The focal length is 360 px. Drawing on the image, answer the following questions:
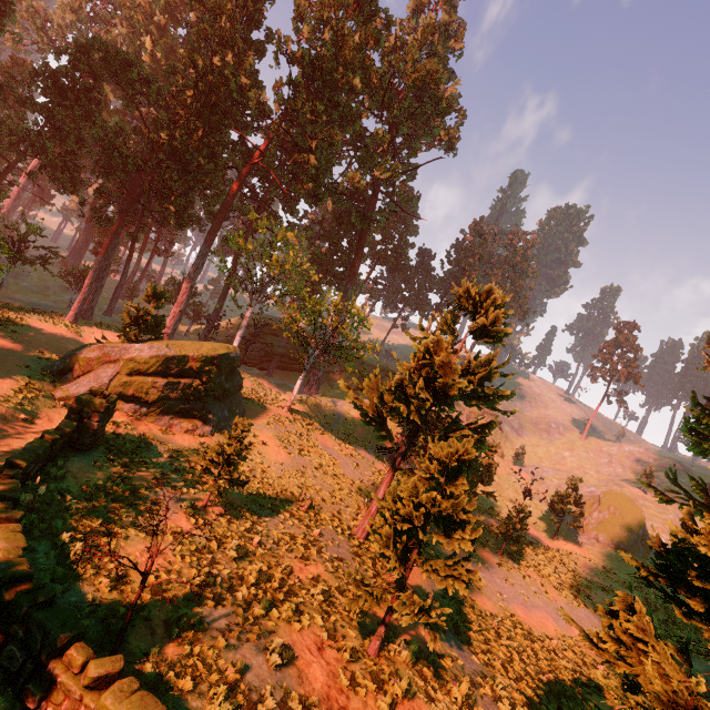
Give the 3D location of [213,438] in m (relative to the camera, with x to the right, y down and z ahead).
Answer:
(-7.87, 4.66, 19.75)

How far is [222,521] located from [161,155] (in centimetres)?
3003

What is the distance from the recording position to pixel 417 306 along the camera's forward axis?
6397cm

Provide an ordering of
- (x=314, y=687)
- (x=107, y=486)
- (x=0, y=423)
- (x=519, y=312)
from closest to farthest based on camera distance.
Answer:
(x=314, y=687) < (x=107, y=486) < (x=0, y=423) < (x=519, y=312)

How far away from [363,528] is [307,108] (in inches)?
1301

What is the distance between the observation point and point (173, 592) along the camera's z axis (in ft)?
29.1

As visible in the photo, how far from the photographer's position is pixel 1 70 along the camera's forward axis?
44.7 meters

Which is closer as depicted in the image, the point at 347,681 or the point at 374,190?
the point at 347,681

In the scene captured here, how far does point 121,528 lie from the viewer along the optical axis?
10.2 m

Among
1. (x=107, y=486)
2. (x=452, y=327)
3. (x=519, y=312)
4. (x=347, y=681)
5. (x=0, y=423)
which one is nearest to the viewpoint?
(x=347, y=681)

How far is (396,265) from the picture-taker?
194 ft

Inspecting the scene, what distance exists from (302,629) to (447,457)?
5871 mm

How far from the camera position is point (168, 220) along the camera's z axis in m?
30.4

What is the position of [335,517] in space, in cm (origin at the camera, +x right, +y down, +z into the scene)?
(-96, 805, 1759)

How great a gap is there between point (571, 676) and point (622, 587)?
1573cm

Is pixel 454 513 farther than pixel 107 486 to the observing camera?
No

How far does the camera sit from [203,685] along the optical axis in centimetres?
669

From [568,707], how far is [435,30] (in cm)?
5706

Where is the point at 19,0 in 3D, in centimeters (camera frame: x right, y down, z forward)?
(-4821, -5092, 5100)

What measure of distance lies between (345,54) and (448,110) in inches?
467

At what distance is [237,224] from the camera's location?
2616 inches

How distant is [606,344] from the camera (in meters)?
67.8

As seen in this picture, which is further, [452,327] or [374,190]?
[374,190]
